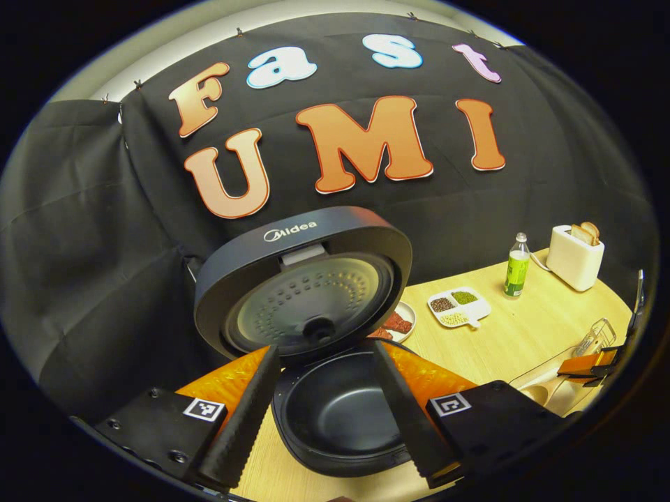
Q1. closer to camera: the spot at <222, 106> or the spot at <412, 400>?
A1. The spot at <412, 400>.

Q2. Estimate the distance between the camera and the spot at <433, 287>. I need it in millimetres. Roughly is fine.
A2. 695 millimeters.

Q3. i need the depth for the spot at <304, 402>
I need it in millimetres. Roughly is fine.
A3. 265 millimeters.

Q4. Is the gap between the camera and the spot at <467, 270> smaller than 1200 millimeters?
A4. Yes.

Q5. How far does the spot at <258, 148> lie from the point of view of this shot? I need it in millimetres. Roughly is fine.
A5. 611 millimeters.

